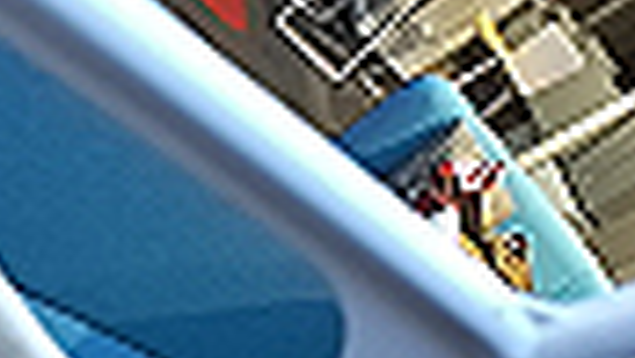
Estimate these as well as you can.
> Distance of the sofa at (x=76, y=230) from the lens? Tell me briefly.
Its depth is about 723 mm.
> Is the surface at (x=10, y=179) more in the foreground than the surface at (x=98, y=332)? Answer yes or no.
Yes.
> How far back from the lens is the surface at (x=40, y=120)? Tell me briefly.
It's 641 mm away.
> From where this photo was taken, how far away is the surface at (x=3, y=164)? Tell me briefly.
Looks like 662 mm.
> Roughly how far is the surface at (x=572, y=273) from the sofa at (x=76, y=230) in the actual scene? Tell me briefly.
I get 1619 mm.
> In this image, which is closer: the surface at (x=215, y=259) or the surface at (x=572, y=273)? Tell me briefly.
The surface at (x=215, y=259) is closer.
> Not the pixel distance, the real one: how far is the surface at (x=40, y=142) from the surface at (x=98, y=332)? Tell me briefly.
280 mm or so.
